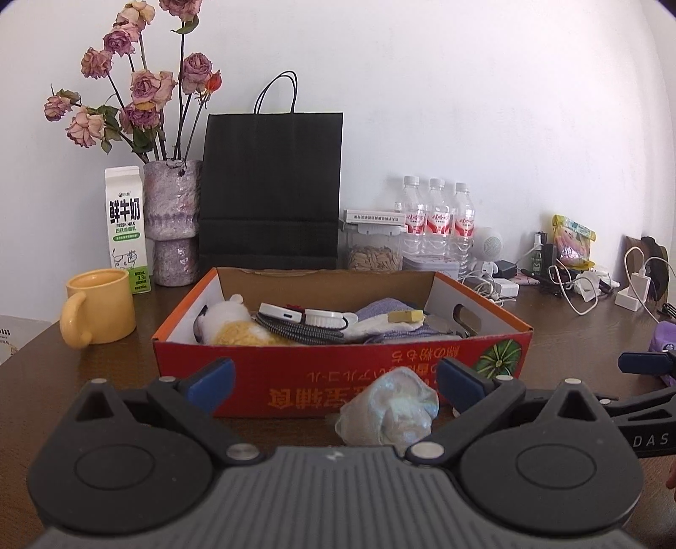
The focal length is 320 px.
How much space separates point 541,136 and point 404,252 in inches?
21.48

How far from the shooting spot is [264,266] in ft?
1.854

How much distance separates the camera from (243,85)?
563 mm

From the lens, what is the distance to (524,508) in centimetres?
3.7

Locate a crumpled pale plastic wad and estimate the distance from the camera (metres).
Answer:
[387,407], 0.184 metres

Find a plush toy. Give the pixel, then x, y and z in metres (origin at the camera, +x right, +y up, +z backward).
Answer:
[230, 325], at (-0.094, -0.038, -0.270)

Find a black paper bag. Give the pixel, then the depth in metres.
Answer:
(271, 190), 0.535 metres

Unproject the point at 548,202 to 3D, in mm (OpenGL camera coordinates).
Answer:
(598, 226, -724)

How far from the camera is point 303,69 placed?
0.571 meters

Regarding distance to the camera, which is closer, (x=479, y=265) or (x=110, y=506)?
(x=110, y=506)

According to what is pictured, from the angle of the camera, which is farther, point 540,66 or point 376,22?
point 540,66

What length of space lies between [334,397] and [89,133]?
1.798ft

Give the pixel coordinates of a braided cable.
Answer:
(296, 333)

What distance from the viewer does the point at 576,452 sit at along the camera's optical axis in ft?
0.153

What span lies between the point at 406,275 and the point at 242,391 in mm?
308

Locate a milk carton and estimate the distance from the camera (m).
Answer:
[126,228], 0.462 m

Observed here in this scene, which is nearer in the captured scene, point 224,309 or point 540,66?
point 224,309

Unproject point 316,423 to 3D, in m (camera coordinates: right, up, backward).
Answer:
(-0.016, -0.114, -0.238)

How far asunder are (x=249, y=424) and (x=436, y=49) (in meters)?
0.828

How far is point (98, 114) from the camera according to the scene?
1.224 ft

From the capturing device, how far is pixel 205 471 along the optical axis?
0.163 ft

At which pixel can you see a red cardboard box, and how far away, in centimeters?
(271, 359), 21.7 centimeters

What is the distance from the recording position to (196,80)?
15.60 inches
